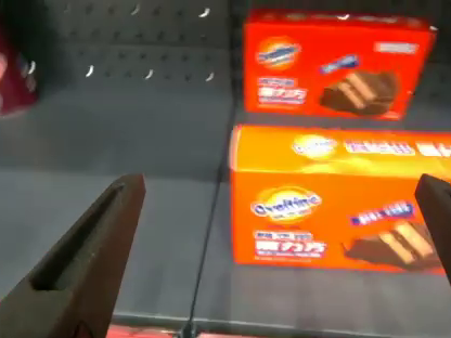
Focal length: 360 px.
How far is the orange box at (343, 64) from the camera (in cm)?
38.7
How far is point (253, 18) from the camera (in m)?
0.364
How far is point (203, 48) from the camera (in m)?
0.408
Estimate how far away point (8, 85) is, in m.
0.375
